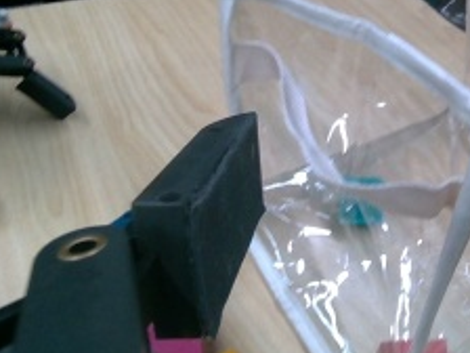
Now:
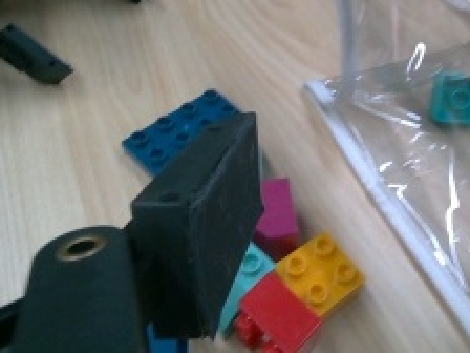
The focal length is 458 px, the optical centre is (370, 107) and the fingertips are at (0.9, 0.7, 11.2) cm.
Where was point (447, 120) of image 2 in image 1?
[348, 222]
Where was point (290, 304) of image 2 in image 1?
out of view
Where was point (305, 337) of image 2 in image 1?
out of view
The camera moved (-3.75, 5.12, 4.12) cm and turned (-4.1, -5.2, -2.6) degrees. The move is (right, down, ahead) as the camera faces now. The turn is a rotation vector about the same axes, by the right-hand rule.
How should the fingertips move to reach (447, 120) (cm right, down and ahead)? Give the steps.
Match in image 1: (348, 222)
Lens distortion: small
With the camera's turn undone = (348, 222) rotated by (4.1, 5.2, 2.6) degrees = (385, 187)
Disparity in y = 187 − 120 = 67 px
Pixels from centre = 187 − 107 = 80 px
Depth = (focal length × move down − pixels from centre × move ahead) / disparity = (458 × 5.12 − 80 × 4.12) / 67 = (2344.96 − 329.6) / 67 = 2015.36 / 67 = 30.1 cm
Right of the camera = (x − centre x) × depth / focal length = (447 − 370) × 30.1 / 458 = 5.1 cm
Down from the camera = (y − centre y) × depth / focal length = (120 − 107) × 30.1 / 458 = 0.9 cm
Offset = (right, down, depth) − fingertips = (5.1, 0.9, 30.1) − (0.9, 0.7, 11.2) = (4.2, 0.2, 18.9) cm
Would the fingertips close on that exact spot? no
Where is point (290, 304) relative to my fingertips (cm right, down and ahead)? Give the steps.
Match in image 1: out of view, so can't triangulate
Estimated depth ≈ 18.8 cm
Right of the camera = (x − centre x) × depth / focal length = (290 − 370) × 18.8 / 458 = -3.3 cm
Down from the camera = (y − centre y) × depth / focal length = (304 − 107) × 18.8 / 458 = 8.1 cm
Offset = (right, down, depth) − fingertips = (-3.3, 8.1, 18.8) − (0.9, 0.7, 11.2) = (-4.2, 7.4, 7.6) cm
Would the fingertips close on that exact spot? no
